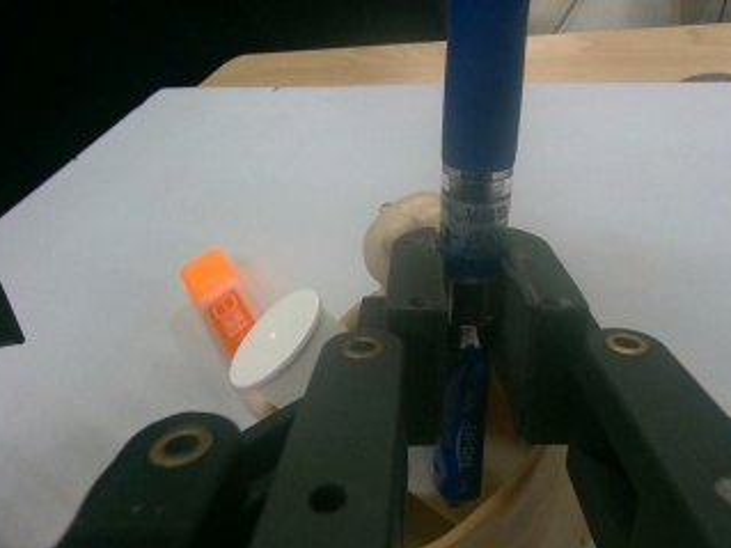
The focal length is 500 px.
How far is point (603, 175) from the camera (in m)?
0.251
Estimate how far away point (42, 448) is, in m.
0.250
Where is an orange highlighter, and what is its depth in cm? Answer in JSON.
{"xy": [223, 301], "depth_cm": 25.2}
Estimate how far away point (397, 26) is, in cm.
138.4
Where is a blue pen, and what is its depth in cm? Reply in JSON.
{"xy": [480, 189], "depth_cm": 7.4}
